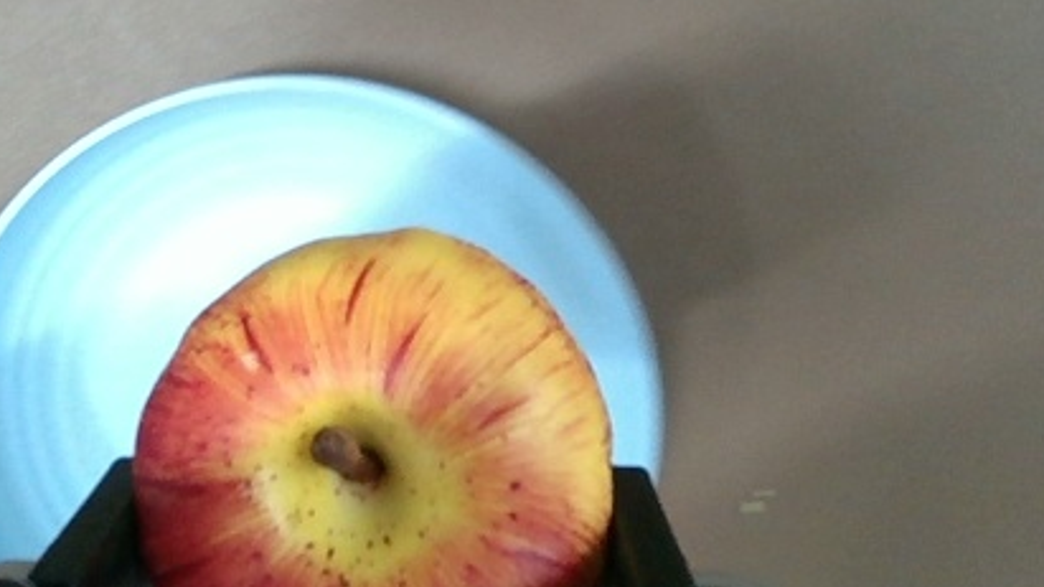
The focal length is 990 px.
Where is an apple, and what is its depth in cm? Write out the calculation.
Location: (374, 438)
Opposite edges: (141, 518), (610, 460)
Size in the image = √((610 − 141)² + (518 − 460)²) = 473 px
True size ≈ 6.3 cm
Depth = focal length × true size / size in the image = 990 × 6.3 / 473 = 13.2 cm
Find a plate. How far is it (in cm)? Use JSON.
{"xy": [212, 181], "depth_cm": 27.8}
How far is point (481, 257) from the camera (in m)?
0.14
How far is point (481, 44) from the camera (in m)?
0.28
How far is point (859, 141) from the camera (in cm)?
28.7
